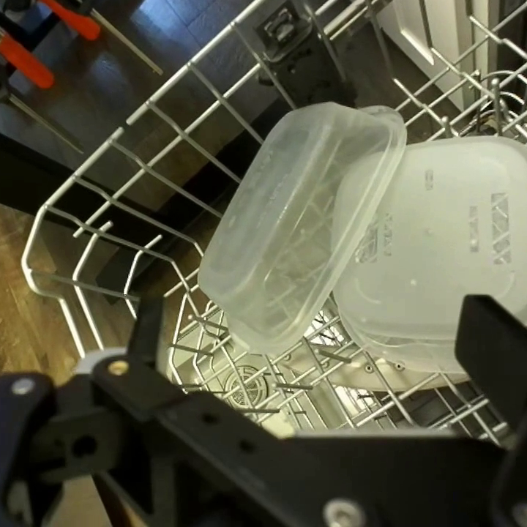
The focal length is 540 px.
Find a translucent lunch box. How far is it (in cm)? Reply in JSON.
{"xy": [285, 228], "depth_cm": 40.1}
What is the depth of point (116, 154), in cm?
145.3
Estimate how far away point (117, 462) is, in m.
0.118
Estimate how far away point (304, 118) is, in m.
0.427
